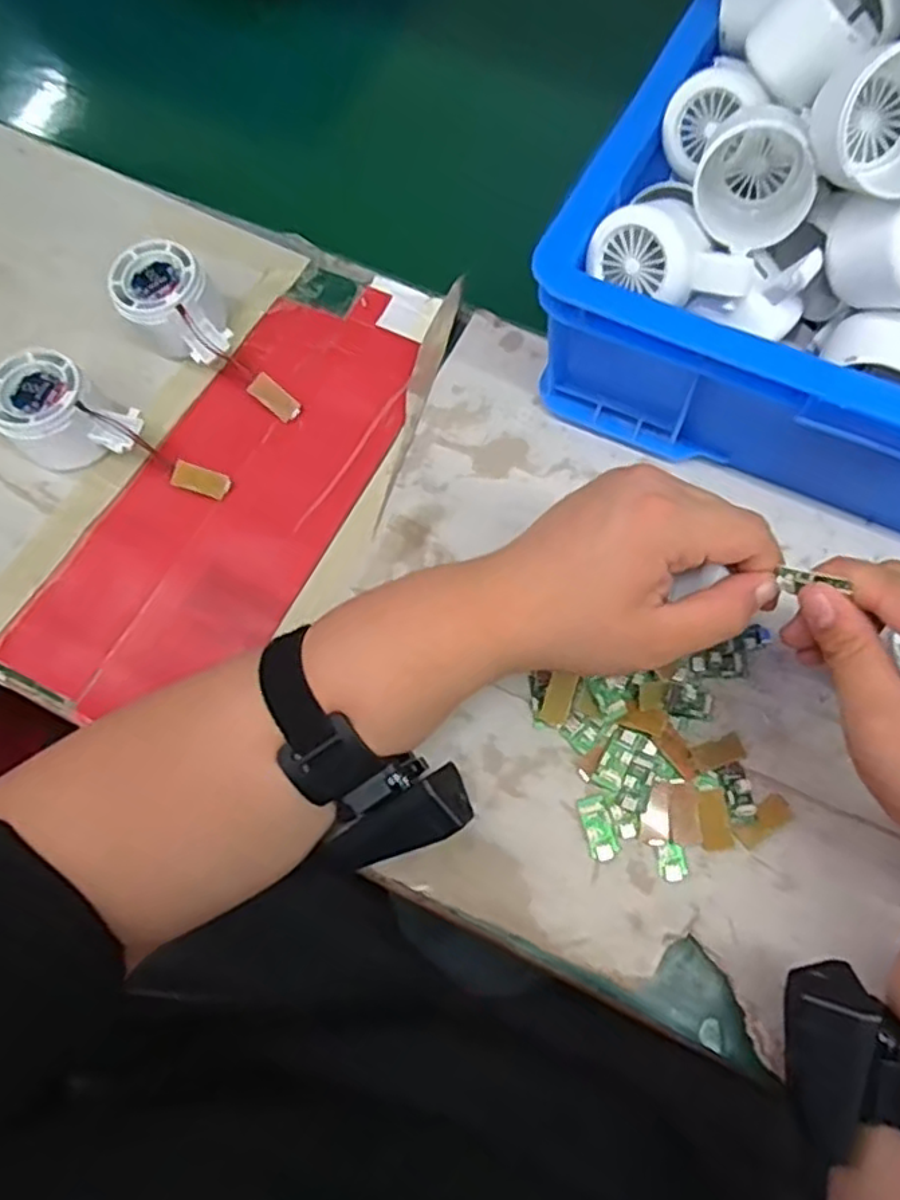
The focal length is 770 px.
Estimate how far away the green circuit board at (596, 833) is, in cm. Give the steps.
Endpoints: (589, 795), (610, 861)
Actual size ~ 3.5 cm
Size in pixels = sqrt((610 - 589)**2 + (861 - 795)**2) = 69 px
Distance = focal length * actual size / size in pixels = 770 * 3.5 / 69 = 39.1 cm
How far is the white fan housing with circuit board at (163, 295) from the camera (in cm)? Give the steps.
Endpoints: (122, 252), (226, 357)
Actual size ~ 9.5 cm
Size in pixels = sqrt((226 - 122)**2 + (357 - 252)**2) = 148 px
Distance = focal length * actual size / size in pixels = 770 * 9.5 / 148 = 49.4 cm
